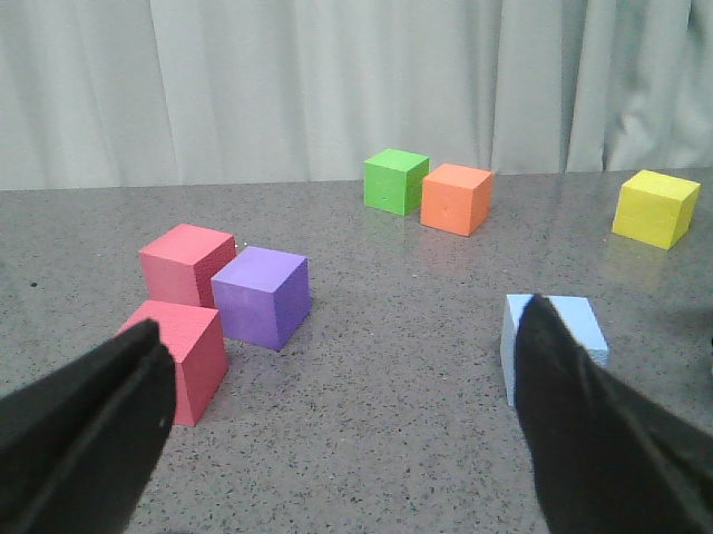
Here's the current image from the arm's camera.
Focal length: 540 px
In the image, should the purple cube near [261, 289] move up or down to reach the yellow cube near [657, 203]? Up.
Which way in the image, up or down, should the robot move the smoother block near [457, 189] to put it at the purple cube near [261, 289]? Down.
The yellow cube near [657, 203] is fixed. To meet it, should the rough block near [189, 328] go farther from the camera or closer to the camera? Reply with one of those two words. Farther.
